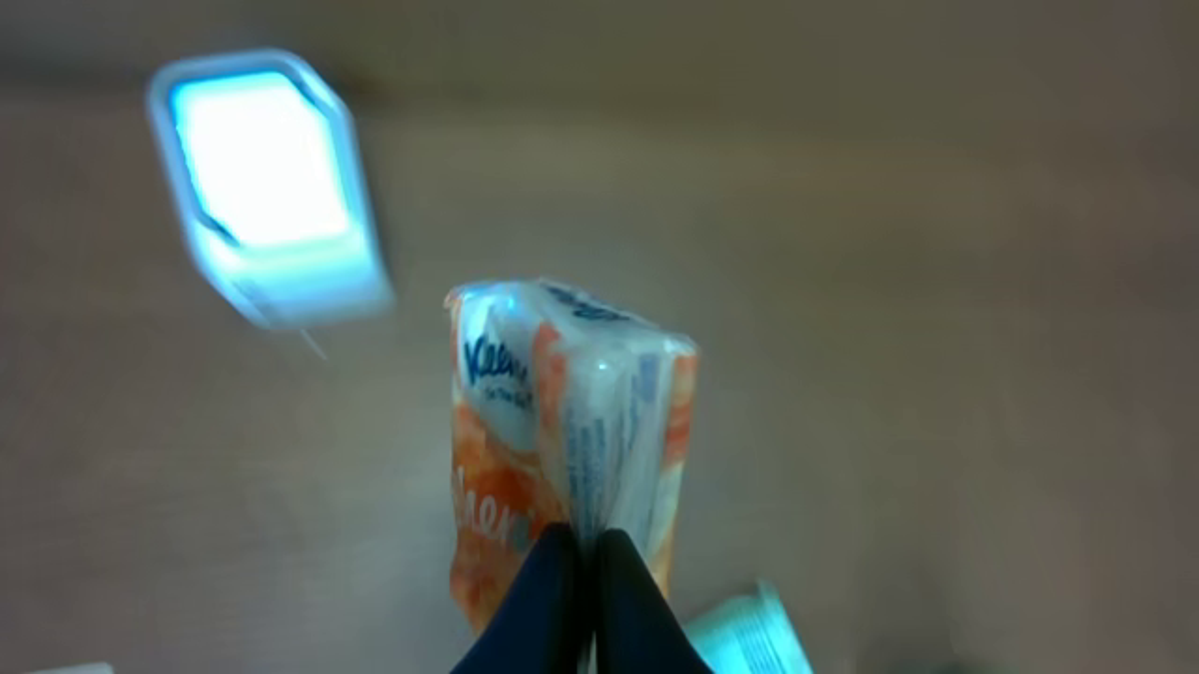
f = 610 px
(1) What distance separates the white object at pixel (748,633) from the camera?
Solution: About 0.342 m.
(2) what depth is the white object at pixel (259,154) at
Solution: About 0.332 m.
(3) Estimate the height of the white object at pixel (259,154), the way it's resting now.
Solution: About 0.092 m.
